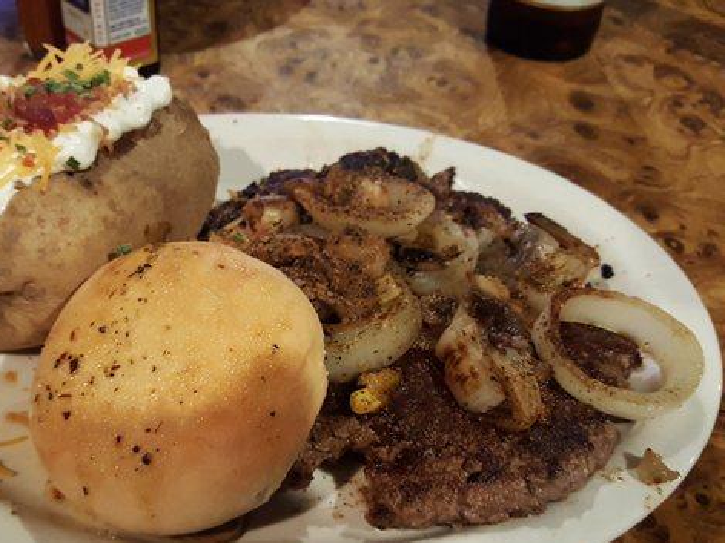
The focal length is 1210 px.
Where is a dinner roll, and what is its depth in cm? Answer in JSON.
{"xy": [178, 387], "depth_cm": 35.6}
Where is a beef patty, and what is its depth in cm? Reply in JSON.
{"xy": [456, 450], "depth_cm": 38.2}
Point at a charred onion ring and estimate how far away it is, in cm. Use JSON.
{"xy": [632, 327], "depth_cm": 41.3}
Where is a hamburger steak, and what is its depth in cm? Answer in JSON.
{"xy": [423, 407], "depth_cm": 39.3}
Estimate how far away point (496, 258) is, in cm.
45.2
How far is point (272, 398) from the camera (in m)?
0.359
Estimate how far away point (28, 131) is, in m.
0.412
